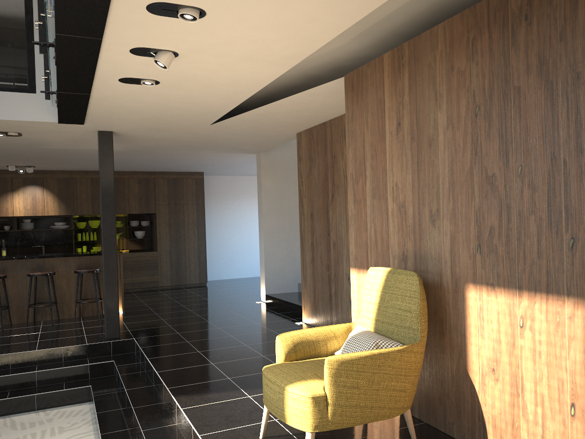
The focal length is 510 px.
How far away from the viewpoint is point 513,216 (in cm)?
280

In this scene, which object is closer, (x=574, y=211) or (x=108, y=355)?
(x=574, y=211)

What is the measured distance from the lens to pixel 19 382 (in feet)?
18.9

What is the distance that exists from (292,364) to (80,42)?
254cm

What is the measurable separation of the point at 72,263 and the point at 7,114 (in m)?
3.14

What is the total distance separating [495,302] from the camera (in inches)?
116

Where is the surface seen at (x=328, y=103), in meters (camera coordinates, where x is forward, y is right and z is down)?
(5.41, 0.39, -1.32)

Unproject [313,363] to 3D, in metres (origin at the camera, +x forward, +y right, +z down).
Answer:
(3.27, 0.14, 0.89)

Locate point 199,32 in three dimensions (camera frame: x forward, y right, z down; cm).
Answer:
(330, -60, -126)

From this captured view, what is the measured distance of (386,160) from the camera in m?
3.87

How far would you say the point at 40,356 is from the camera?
609 centimetres

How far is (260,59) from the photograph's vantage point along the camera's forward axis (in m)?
3.90

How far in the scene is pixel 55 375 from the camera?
591 centimetres

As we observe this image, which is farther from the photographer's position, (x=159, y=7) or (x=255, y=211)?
(x=255, y=211)

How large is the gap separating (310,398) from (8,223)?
10422 mm

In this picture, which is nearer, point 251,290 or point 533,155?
point 533,155

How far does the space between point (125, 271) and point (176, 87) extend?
7583 millimetres

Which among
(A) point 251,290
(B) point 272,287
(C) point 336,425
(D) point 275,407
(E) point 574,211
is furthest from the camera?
(A) point 251,290

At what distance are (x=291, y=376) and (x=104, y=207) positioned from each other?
173 inches

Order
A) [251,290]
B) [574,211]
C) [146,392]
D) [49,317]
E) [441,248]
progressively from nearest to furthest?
[574,211], [441,248], [146,392], [49,317], [251,290]

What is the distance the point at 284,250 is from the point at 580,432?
691 centimetres

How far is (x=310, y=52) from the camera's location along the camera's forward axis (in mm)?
3775

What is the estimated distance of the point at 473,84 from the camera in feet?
9.95
